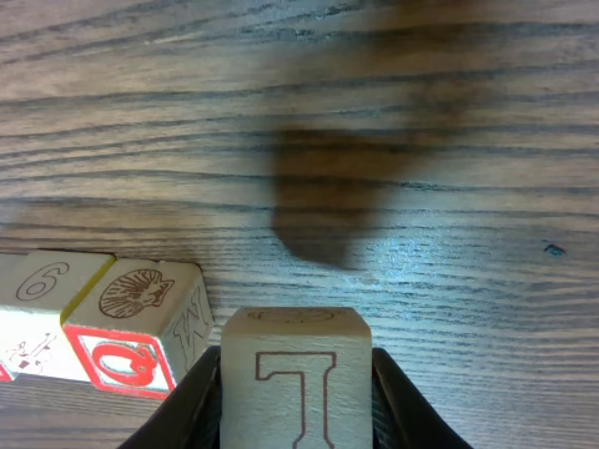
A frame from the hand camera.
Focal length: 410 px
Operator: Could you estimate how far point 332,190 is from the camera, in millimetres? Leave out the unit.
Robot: 106
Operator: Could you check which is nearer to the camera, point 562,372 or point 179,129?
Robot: point 179,129
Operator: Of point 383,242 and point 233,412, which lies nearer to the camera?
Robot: point 233,412
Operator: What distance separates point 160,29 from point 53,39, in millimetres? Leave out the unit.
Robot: 28
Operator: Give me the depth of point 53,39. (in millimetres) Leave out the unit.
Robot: 96
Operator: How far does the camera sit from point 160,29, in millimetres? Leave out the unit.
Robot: 90
